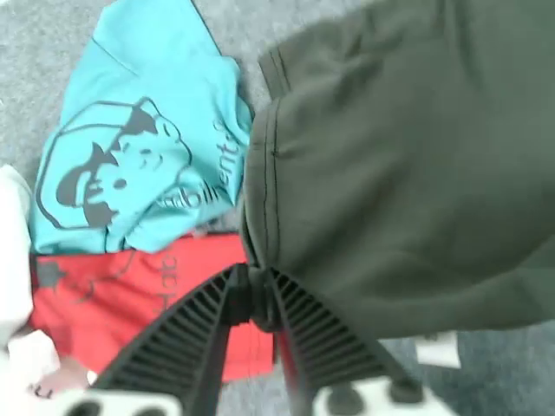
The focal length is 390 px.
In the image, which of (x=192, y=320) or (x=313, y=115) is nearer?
(x=192, y=320)

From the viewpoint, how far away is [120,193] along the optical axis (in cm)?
28.8

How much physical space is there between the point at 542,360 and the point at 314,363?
0.817 feet

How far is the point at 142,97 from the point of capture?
1.007ft

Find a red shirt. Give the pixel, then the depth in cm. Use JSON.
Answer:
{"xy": [139, 295], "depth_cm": 28.9}

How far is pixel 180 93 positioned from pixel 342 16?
0.132 metres

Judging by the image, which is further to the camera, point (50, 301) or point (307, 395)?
point (50, 301)

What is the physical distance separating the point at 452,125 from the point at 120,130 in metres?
0.234

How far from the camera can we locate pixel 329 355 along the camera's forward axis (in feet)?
0.293

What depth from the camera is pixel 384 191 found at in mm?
242

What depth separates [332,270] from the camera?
239 millimetres

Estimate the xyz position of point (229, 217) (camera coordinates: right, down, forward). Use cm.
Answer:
(-3.0, 1.0, 29.5)

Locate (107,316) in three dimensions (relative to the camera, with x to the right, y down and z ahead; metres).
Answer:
(-0.118, 0.081, 0.288)

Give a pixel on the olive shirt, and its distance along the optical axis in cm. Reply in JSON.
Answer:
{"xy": [399, 173], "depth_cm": 24.4}

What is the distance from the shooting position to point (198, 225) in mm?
294

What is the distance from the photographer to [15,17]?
0.355 m

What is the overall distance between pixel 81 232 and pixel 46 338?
80 millimetres

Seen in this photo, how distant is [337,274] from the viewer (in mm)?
238
